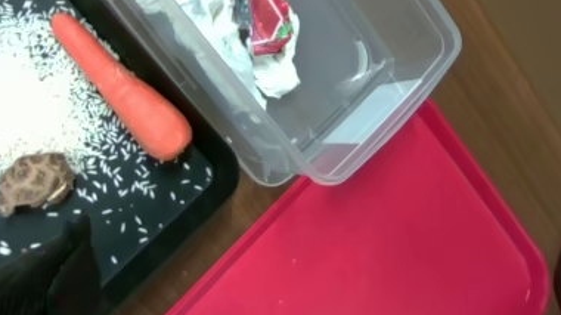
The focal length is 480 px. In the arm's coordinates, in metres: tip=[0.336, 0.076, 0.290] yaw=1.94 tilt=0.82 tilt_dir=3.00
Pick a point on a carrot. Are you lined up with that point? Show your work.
Carrot: at (157, 124)
Going straight down, the gripper lands at: (134, 214)
Offset right in the picture ≈ 0.005 m
Offset up in the picture ≈ 0.063 m
Picture right, in the arm's axes = (cos(yaw), sin(yaw)) = (cos(1.94), sin(1.94)) = (-0.361, 0.933)
Picture up, in the arm's axes = (-sin(yaw), cos(yaw)) = (-0.933, -0.361)
Move = offset right × picture right + offset up × picture up = 0.005 × (-0.361, 0.933) + 0.063 × (-0.933, -0.361) = (-0.061, -0.018) m
New position = tip + move = (0.336, 0.076) + (-0.061, -0.018) = (0.275, 0.058) m
Distance to move = √((-0.061)² + (-0.018)²) = 0.064 m
Lined up (within 0.02 m)? 0.064 ≥ 0.02, so no
